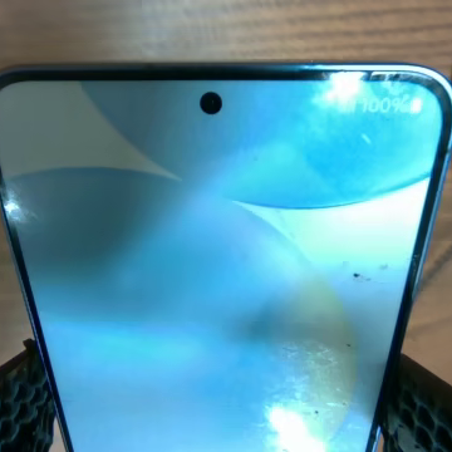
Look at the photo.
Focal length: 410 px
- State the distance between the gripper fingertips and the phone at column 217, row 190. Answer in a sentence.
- The distance separating the phone at column 217, row 190 from the fingertips is 1.9 inches.
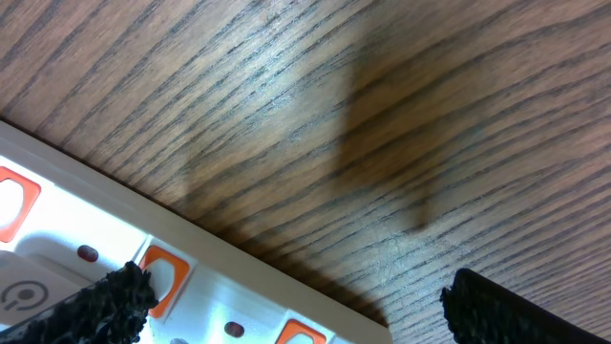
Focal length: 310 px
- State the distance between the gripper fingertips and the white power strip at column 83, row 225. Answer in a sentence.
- The distance separating the white power strip at column 83, row 225 from the fingertips is 2.9 inches.
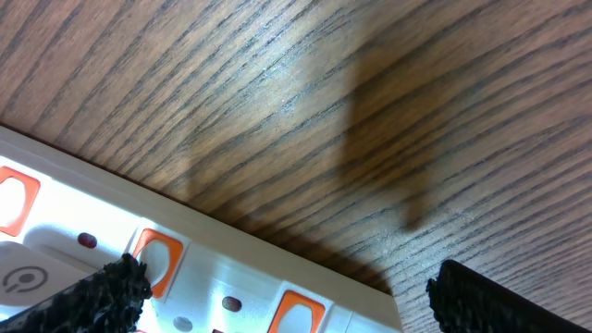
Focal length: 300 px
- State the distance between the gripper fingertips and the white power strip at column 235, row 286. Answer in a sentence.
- The distance separating the white power strip at column 235, row 286 from the fingertips is 0.9 inches.
